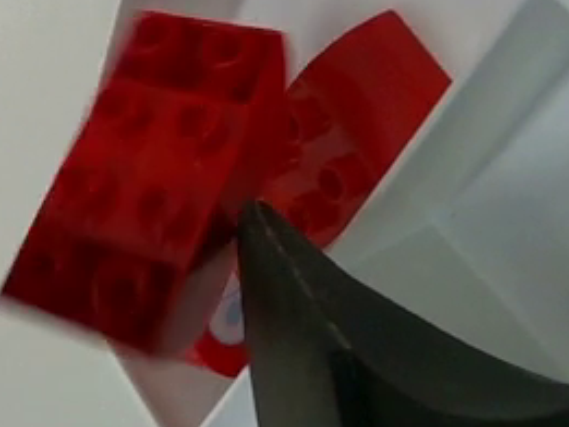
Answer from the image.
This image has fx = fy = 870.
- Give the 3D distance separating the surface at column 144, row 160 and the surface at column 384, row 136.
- 2.3 inches
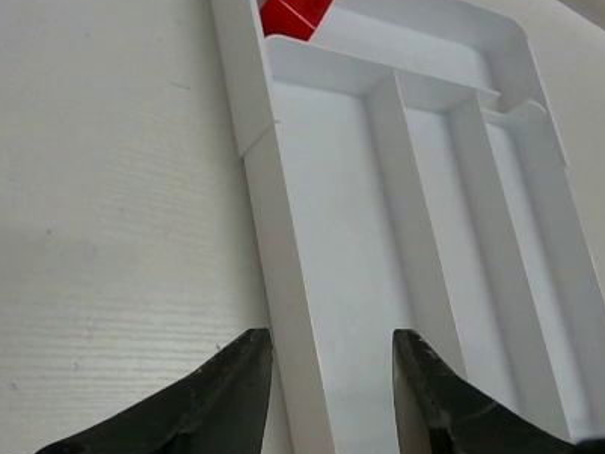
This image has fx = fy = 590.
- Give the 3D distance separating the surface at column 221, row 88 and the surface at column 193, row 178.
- 2.5 inches
